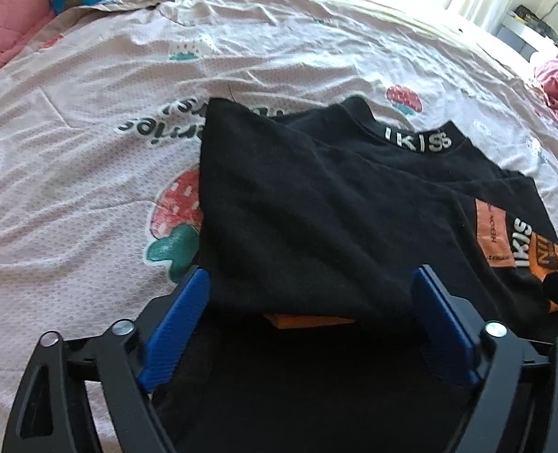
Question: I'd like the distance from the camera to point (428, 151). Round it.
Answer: Approx. 26 centimetres.

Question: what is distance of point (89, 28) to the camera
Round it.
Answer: Approx. 31 centimetres.

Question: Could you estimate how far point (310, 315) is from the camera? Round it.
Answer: Approx. 14 centimetres.

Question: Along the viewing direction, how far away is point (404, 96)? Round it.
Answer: Approx. 34 centimetres.

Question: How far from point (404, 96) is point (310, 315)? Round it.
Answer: Approx. 34 centimetres.

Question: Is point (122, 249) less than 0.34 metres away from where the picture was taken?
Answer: Yes.

